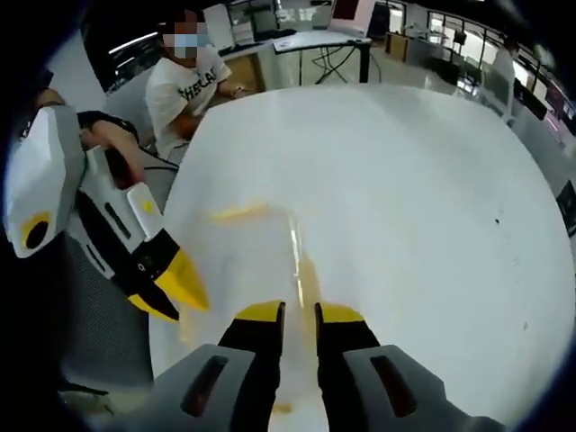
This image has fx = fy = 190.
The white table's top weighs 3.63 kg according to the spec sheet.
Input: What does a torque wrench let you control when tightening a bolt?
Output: It lets you tighten the bolt to a specific torque.
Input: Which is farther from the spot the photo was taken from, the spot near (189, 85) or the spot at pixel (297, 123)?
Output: spot near (189, 85)
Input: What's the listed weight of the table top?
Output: 3.63 kg
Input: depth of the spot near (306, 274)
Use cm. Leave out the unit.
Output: 20.8
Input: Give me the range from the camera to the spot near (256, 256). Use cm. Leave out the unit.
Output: 22.6
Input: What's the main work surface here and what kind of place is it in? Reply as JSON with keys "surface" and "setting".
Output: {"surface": "white table", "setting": "indoor office or lab"}
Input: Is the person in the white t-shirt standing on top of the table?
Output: No, they're beside the table, not on top of it.
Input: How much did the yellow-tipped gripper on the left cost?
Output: Can't tell, since a photo doesn't show its price.
